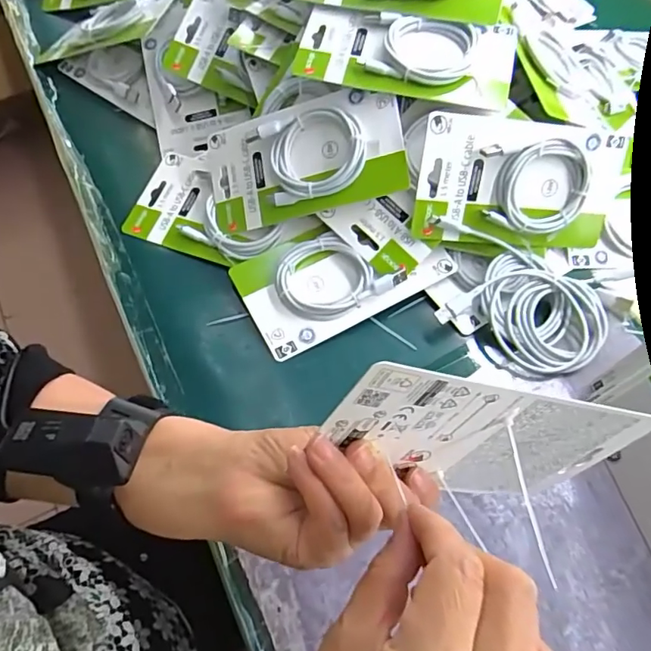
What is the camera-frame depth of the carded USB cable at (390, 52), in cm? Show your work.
Edges: (302, 35), (512, 70)
True span across the view: about 18.2 cm
Apparent span = sqrt((512 - 302)^2 + (70 - 35)^2) = 213 px
Focal length: about 520 px
Distance from the camera = focal length * true span / apparent span = 520 * 18.2 / 213 = 44.4 cm
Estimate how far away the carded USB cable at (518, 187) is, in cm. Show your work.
Edges: (418, 175), (615, 197)
True span across the view: about 16.8 cm
Apparent span = sqrt((615 - 418)^2 + (197 - 175)^2) = 198 px
Distance from the camera = focal length * true span / apparent span = 520 * 16.8 / 198 = 44.1 cm
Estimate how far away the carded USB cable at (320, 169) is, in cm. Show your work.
Edges: (211, 182), (402, 132)
True span across the view: about 17.4 cm
Apparent span = sqrt((402 - 211)^2 + (182 - 132)^2) = 197 px
Distance from the camera = focal length * true span / apparent span = 520 * 17.4 / 197 = 45.9 cm
